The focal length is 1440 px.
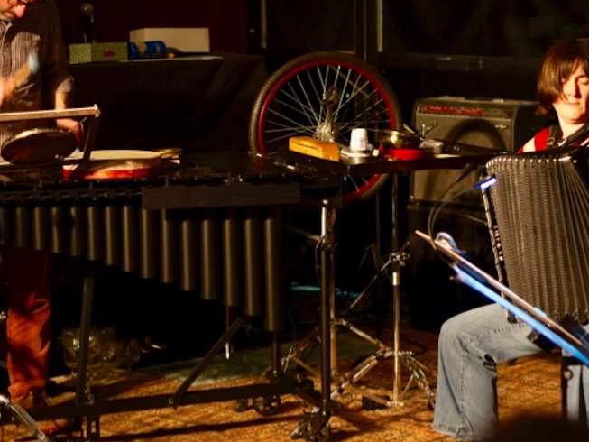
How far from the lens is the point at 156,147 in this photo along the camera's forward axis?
20.7 ft

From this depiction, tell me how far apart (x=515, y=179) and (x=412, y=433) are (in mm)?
1336

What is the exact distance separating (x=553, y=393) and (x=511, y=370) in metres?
0.42

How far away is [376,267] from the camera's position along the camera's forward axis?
6.33 m

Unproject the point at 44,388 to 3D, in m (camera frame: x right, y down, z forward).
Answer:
(-0.90, 0.60, 5.19)

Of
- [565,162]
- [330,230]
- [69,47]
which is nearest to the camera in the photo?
[565,162]

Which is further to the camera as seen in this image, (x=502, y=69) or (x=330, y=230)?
(x=502, y=69)

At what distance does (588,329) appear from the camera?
168 inches

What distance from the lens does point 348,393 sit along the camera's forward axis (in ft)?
18.4

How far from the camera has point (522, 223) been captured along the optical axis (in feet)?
13.7

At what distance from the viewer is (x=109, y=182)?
4.57 metres

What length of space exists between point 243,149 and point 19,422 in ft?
6.66

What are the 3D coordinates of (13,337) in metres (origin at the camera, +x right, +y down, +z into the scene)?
(-1.01, 0.42, 5.15)

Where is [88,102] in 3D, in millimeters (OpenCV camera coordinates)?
(-863, -498, 6032)

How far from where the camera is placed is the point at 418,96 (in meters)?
7.26

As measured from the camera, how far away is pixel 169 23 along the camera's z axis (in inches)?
276

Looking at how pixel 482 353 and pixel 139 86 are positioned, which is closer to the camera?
pixel 482 353

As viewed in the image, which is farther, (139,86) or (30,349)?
(139,86)

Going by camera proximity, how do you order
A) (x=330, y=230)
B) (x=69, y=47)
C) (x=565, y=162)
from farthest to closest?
(x=69, y=47)
(x=330, y=230)
(x=565, y=162)

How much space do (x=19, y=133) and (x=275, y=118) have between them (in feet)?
8.85

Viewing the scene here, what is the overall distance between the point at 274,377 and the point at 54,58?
55.5 inches

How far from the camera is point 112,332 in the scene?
19.2 feet

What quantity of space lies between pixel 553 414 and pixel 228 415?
435 centimetres
